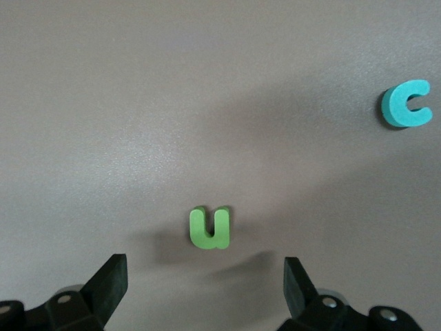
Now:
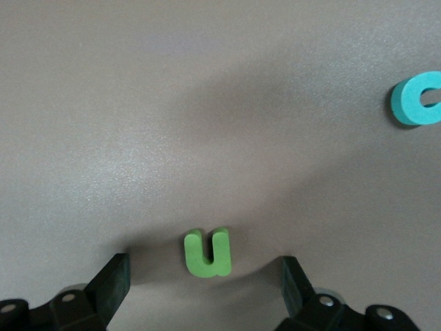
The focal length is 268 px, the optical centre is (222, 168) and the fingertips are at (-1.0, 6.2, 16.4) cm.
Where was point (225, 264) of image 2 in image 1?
[224, 239]
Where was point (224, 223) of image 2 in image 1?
[227, 203]
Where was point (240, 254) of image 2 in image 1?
[238, 232]
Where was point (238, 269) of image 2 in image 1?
[235, 245]
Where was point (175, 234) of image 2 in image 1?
[181, 210]
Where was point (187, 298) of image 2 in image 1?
[188, 268]
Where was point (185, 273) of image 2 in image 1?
[187, 244]
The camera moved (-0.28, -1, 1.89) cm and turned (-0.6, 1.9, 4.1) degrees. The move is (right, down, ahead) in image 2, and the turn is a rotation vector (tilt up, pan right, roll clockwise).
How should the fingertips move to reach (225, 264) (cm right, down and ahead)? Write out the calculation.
In image 1: (224, 239)
Lens distortion: small
With the camera's turn undone = (224, 239) rotated by (0.6, -1.9, -4.1) degrees = (220, 236)
Parallax in y = 236 - 264 = -28 px
Pixels from centre = 236 - 168 = 68 px
Depth = (focal length · move down - pixels from centre · move ahead) / parallax = (268 · (-1) - 68 · 1.89) / (-28) = (-268 - 128.52) / (-28) = -396.52 / (-28) = 14.2 cm
Right of the camera = (x - centre x) · depth / focal length = (225 - 222) · 14.2 / 268 = 0.2 cm
Down from the camera = (y - centre y) · depth / focal length = (264 - 168) · 14.2 / 268 = 5.1 cm
From the fingertips = (right, down, depth) - fingertips = (0.2, 5.1, 14.2) - (-1.0, 6.2, 16.4) = (1.2, -1.1, -2.2) cm
Would closing now pinch that exact spot? maybe
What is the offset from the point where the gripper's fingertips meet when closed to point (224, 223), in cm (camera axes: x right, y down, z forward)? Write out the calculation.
In image 1: (227, 203)
Lens distortion: small
With the camera's turn undone = (227, 203) rotated by (0.6, -1.9, -4.1) degrees = (221, 200)
Parallax in y = 200 - 223 = -23 px
Pixels from centre = 200 - 168 = 32 px
Depth = (focal length · move down - pixels from centre · move ahead) / parallax = (268 · (-1) - 32 · 1.89) / (-23) = (-268 - 60.48) / (-23) = -328.48 / (-23) = 14.3 cm
Right of the camera = (x - centre x) · depth / focal length = (224 - 222) · 14.3 / 268 = 0.1 cm
Down from the camera = (y - centre y) · depth / focal length = (223 - 168) · 14.3 / 268 = 2.9 cm
From the fingertips = (right, down, depth) - fingertips = (0.1, 2.9, 14.3) - (-1.0, 6.2, 16.4) = (1.1, -3.3, -2.1) cm
Would closing now pinch that exact spot? no
